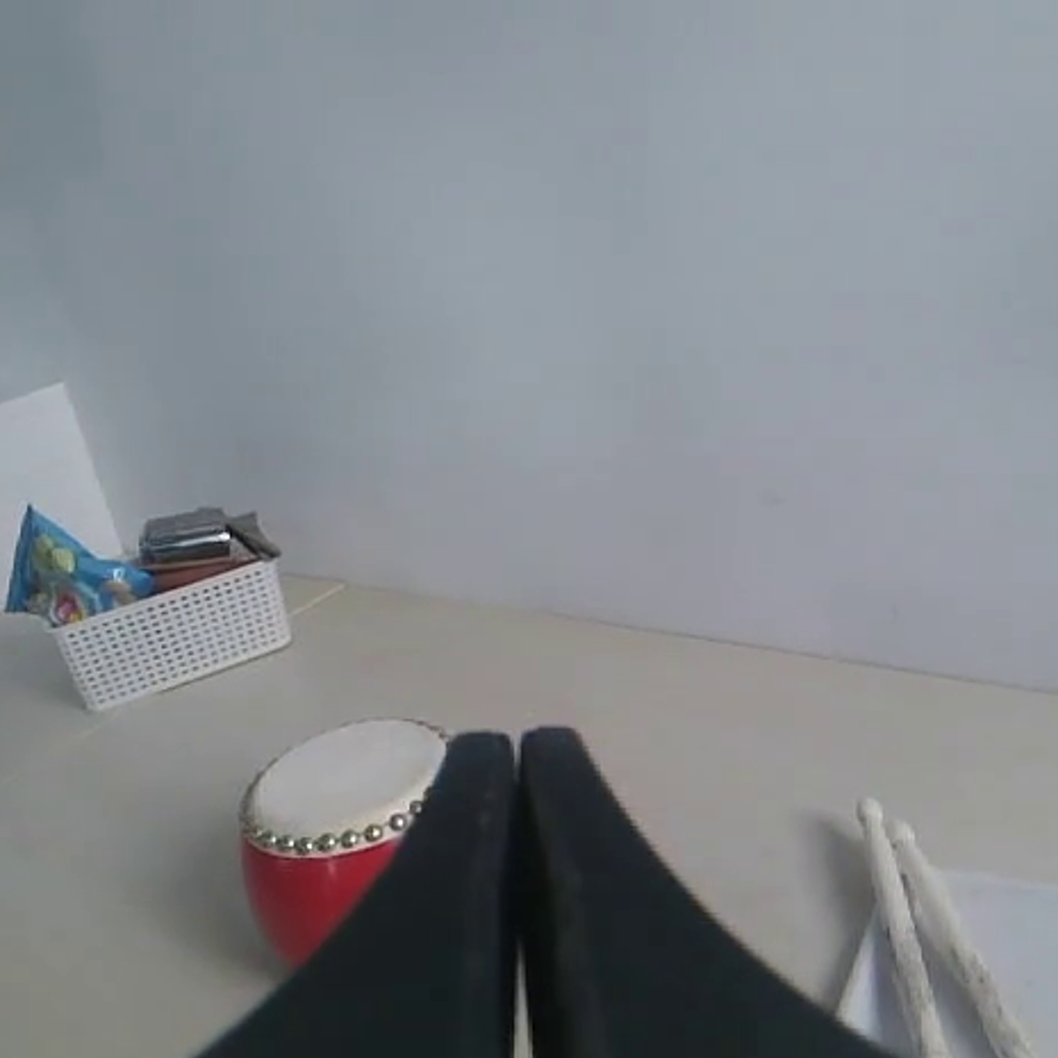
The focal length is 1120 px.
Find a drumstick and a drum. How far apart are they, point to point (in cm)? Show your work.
Drumstick: pixel (908, 972), depth ≈ 52.3 cm
Drum: pixel (328, 813), depth ≈ 59.3 cm
Gap in the image plane ≈ 28.4 cm
Depth gap = 59.3 − 52.3 = 7.0 cm
Distance = √(gap in the image plane² + depth gap²) = √(28.4² + 7.0²) = 29.2 cm
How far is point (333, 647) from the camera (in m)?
1.087
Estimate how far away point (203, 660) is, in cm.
109.2
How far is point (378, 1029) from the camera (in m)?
0.067
